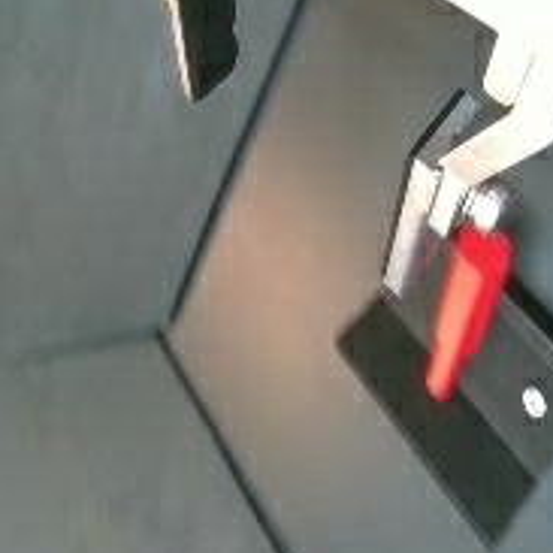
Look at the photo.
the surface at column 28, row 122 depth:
371mm.
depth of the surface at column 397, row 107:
302mm.
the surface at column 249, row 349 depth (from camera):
389mm.
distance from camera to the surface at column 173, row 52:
351mm.
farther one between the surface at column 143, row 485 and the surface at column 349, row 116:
The surface at column 143, row 485.
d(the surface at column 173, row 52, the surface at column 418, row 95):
181mm.
